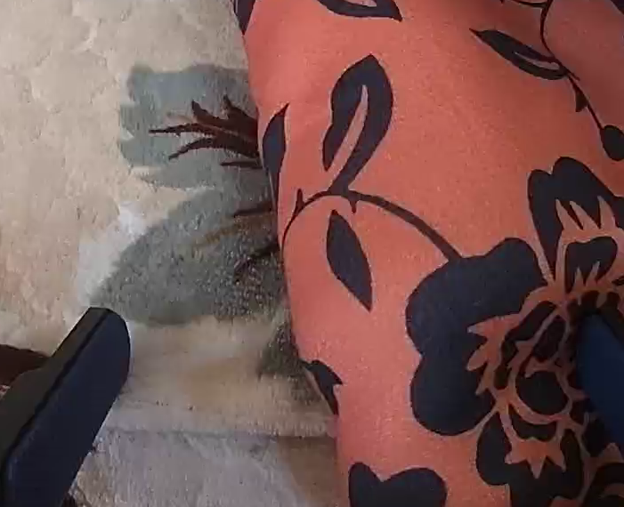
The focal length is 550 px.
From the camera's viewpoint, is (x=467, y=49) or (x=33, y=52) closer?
(x=467, y=49)

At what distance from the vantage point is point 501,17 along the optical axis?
11.9cm

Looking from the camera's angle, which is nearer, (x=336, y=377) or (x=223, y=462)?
(x=336, y=377)

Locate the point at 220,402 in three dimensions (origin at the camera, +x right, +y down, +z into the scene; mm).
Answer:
(-21, 34, 120)

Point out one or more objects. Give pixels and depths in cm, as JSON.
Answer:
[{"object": "orange garment", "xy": [527, 170], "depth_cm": 9.2}]

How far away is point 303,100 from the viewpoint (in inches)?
4.36

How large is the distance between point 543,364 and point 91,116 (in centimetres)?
14.3

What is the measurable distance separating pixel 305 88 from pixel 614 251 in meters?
0.071

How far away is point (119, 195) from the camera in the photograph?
14.7cm

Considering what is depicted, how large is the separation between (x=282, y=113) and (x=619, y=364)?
0.278 feet

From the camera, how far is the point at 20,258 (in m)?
0.132

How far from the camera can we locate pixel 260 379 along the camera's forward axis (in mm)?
124

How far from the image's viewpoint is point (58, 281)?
0.432 ft

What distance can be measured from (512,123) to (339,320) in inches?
1.91

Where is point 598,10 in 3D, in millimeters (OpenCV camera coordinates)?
(91, -75, 144)

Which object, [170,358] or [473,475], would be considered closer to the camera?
[473,475]

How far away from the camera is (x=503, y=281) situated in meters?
0.085

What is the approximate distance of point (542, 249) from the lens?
3.42 inches
